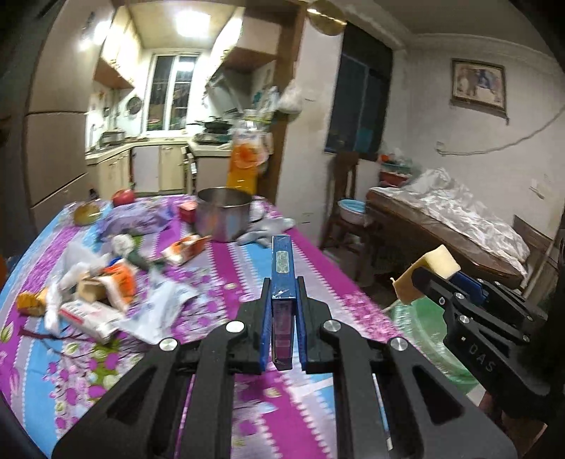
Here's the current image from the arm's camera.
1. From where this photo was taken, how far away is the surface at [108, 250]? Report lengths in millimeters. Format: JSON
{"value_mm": 345}
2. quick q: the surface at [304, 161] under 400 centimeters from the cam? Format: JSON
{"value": true}
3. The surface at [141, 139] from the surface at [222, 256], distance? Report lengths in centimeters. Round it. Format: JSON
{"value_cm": 313}
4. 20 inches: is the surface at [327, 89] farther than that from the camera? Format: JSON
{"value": true}
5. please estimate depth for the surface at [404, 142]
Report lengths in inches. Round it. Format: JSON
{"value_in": 75}
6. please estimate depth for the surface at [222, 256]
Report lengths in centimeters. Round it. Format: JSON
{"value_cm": 42}
